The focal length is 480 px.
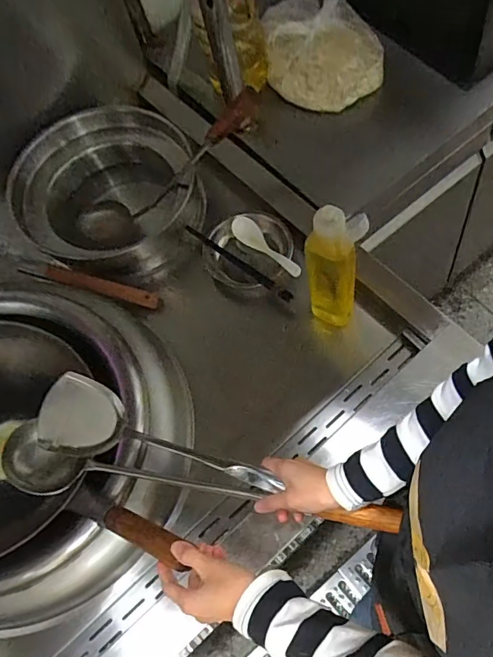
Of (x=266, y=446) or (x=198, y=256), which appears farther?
(x=198, y=256)

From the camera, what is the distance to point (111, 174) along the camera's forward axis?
3.382ft

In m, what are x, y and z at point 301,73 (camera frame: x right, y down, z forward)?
(0.114, -0.430, 0.958)

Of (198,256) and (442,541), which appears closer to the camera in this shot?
(442,541)

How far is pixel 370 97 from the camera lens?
36.67 inches

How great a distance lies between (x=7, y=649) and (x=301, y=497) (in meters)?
0.530

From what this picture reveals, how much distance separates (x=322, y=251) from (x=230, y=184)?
37.8 cm

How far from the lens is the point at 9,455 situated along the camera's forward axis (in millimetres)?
651

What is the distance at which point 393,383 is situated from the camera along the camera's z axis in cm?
67.0

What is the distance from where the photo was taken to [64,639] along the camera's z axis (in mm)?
661

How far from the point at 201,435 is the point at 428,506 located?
459 mm

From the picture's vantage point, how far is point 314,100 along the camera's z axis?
3.103 feet

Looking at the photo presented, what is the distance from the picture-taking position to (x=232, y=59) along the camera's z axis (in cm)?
88.0

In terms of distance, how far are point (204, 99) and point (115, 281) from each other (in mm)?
444

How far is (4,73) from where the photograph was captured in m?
1.185

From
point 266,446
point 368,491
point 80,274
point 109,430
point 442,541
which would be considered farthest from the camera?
point 80,274

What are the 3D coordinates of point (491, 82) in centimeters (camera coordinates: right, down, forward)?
(46.7, -44.3, 93.4)

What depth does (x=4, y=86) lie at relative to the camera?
3.941 feet

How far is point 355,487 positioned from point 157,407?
0.353 m

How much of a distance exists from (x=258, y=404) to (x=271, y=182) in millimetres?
381

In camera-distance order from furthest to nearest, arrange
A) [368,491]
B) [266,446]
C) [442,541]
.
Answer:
[266,446], [368,491], [442,541]

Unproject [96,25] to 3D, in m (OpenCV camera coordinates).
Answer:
(-0.259, -0.546, 1.134)

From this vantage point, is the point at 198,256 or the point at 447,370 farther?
the point at 198,256
